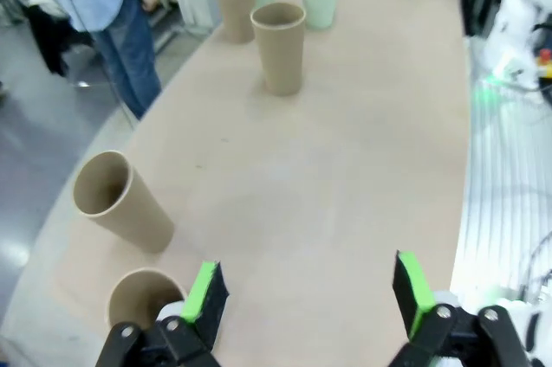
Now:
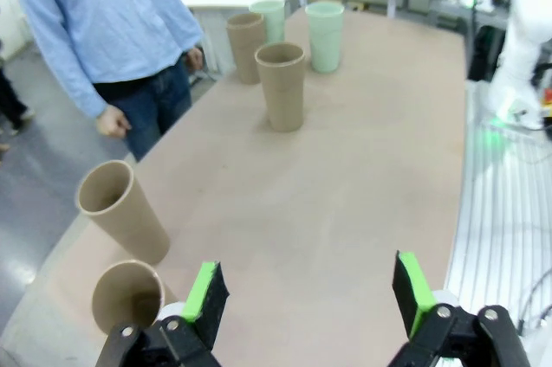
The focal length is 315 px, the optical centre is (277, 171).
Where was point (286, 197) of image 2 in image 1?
[291, 168]
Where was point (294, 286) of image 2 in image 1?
[308, 263]
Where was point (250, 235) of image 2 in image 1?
[257, 211]
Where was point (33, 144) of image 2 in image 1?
[11, 121]
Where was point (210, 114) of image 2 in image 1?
[199, 79]
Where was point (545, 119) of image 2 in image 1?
[541, 79]
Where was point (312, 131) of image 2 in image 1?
[311, 93]
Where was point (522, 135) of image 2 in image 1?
[519, 95]
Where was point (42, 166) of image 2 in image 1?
[22, 142]
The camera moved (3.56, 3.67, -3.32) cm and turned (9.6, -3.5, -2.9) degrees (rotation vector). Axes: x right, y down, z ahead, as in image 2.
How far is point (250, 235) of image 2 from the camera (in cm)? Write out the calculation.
Same point in image 1: (257, 211)
Lens distortion: small
Corrected for the turn = (257, 211) rotated by (-9.6, 3.5, 2.9) degrees = (272, 266)
Disparity in y = 266 - 235 = 31 px
Pixels from centre = 266 - 171 = 95 px
Depth = (focal length × move down - pixels from centre × move ahead) / disparity = (315 × 3.67 - 95 × (-3.32)) / 31 = (1156.05 - (-315.4)) / 31 = 1471.45 / 31 = 47.5 cm
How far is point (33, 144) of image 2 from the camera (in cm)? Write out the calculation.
Same point in image 1: (11, 121)
Lens distortion: too large to triangulate
Depth ≈ 221.7 cm
